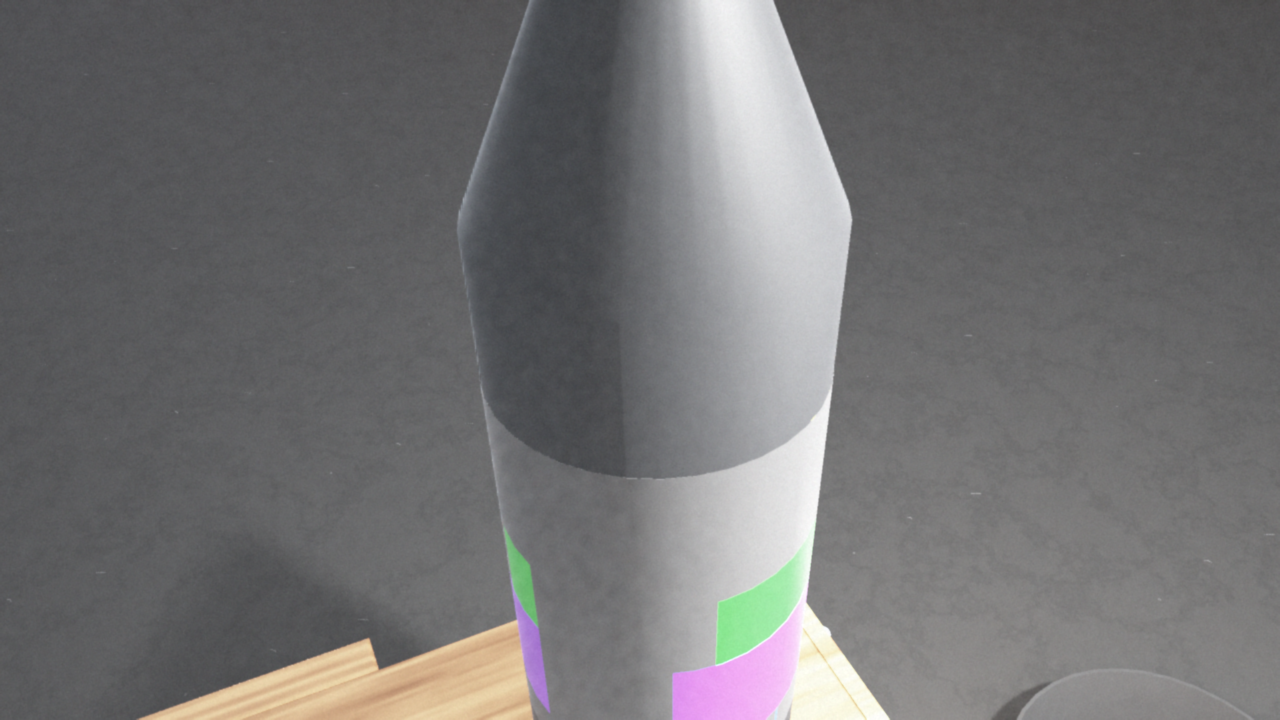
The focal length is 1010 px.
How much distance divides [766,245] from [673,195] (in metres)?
0.02

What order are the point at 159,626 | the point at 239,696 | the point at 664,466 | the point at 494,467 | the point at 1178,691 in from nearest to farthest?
1. the point at 664,466
2. the point at 494,467
3. the point at 239,696
4. the point at 1178,691
5. the point at 159,626

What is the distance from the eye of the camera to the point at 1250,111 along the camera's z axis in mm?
1827

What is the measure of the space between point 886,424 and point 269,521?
2.309 feet

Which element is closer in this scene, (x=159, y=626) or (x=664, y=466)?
(x=664, y=466)

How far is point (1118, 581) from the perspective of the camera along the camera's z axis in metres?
1.00

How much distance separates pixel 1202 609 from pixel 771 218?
38.93 inches

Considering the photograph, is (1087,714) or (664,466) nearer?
(664,466)

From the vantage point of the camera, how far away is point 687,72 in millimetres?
156

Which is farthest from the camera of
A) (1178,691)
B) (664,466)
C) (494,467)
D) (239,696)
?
(1178,691)

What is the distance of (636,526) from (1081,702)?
812mm

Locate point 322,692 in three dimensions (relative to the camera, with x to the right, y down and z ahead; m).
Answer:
(-0.103, 0.108, 0.326)

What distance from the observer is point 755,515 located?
0.20m

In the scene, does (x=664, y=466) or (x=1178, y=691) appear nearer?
(x=664, y=466)

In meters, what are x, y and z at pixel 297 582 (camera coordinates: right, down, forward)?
(-0.347, 0.225, 1.019)

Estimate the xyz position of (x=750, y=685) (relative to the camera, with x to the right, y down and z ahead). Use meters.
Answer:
(0.026, 0.077, 0.240)

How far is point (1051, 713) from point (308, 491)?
78.1 cm

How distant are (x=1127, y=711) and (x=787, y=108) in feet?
2.87

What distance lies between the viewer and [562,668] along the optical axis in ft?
0.78

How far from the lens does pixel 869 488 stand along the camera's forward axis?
110.4cm

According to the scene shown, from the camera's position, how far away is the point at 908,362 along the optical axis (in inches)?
50.25

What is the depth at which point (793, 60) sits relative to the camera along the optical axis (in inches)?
6.86

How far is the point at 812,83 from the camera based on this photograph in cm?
197.1
